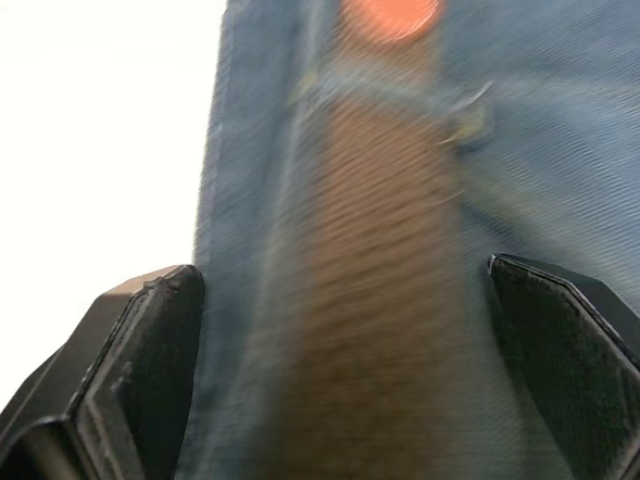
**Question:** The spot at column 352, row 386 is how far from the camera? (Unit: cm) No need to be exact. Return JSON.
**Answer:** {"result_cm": 8}

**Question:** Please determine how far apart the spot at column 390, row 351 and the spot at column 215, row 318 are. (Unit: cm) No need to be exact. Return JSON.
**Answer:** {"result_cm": 4}

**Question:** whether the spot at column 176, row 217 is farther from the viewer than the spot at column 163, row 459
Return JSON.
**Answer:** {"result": true}

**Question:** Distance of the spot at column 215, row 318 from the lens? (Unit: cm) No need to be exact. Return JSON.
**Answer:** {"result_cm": 10}

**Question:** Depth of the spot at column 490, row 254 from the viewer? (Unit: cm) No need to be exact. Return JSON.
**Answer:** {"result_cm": 10}

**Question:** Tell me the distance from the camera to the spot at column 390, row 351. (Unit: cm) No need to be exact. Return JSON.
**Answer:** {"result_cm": 8}

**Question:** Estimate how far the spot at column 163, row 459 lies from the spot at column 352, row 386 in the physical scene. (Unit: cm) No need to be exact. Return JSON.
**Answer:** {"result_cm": 3}

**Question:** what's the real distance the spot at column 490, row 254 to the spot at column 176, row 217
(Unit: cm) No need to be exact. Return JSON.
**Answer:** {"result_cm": 8}

